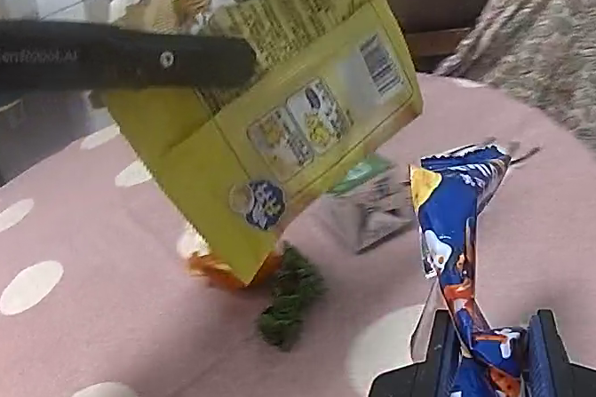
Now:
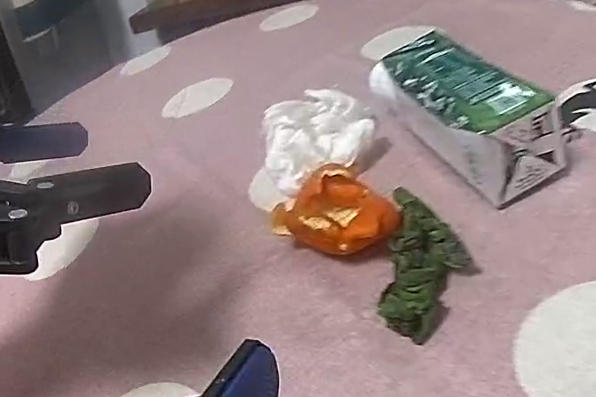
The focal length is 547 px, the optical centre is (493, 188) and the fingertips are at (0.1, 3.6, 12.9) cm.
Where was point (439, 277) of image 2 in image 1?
[303, 303]
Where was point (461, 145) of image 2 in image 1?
[327, 205]
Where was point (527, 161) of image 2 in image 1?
[377, 216]
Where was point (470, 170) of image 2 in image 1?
[337, 225]
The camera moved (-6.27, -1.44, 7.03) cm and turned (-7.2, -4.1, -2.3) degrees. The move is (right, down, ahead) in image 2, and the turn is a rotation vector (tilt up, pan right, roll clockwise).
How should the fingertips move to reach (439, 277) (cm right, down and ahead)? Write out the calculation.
Match in image 1: (303, 303)
Lens distortion: too large to triangulate
Depth ≈ 22.6 cm
Right of the camera = (x − centre x) × depth ÷ focal length = (439 − 493) × 22.6 ÷ 547 = -2.2 cm
Down from the camera = (y − centre y) × depth ÷ focal length = (277 − 188) × 22.6 ÷ 547 = 3.7 cm
From the fingertips = (right, down, depth) − fingertips = (-2.2, 3.7, 22.6) − (0.1, 3.6, 12.9) = (-2.3, 0.1, 9.7) cm
Between the fingers? no
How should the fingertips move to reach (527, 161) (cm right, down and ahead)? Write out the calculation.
Match in image 1: (377, 216)
Lens distortion: small
Without the rotation = (377, 216) rotated by (7.2, 4.1, 2.3) degrees = (418, 143)
Parallax in x = 418 − 527 = -109 px
Pixels from centre = 418 − 493 = -75 px
Depth = (focal length × move right − pixels from centre × move ahead) ÷ parallax = (547 × (-6.27) − (-75) × 7.03) ÷ (-109) = (-3429.69 − (-527.25)) ÷ (-109) = -2902.44 ÷ (-109) = 26.6 cm
Right of the camera = (x − centre x) × depth ÷ focal length = (527 − 493) × 26.6 ÷ 547 = 1.7 cm
Down from the camera = (y − centre y) × depth ÷ focal length = (161 − 188) × 26.6 ÷ 547 = -1.3 cm
From the fingertips = (right, down, depth) − fingertips = (1.7, -1.3, 26.6) − (0.1, 3.6, 12.9) = (1.6, -4.9, 13.7) cm
Between the fingers? no
